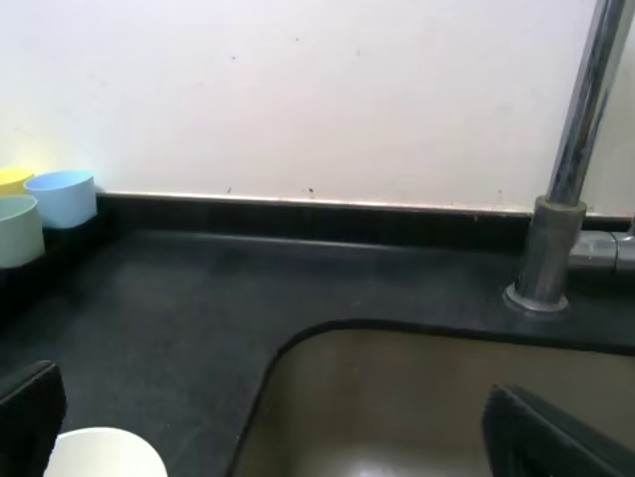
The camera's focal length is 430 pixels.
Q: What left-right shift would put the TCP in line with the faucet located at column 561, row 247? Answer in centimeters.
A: Just about 23.9 centimeters right.
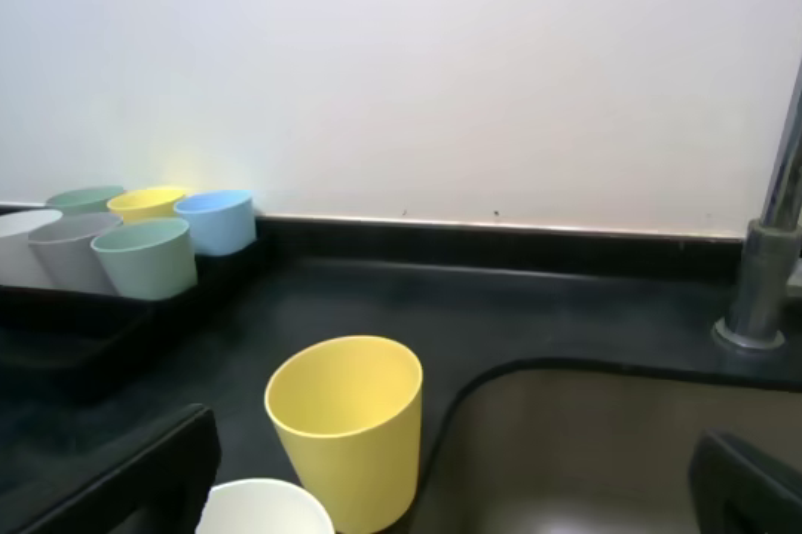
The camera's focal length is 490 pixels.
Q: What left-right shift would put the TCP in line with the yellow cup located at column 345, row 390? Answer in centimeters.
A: Just about 6.5 centimeters left.
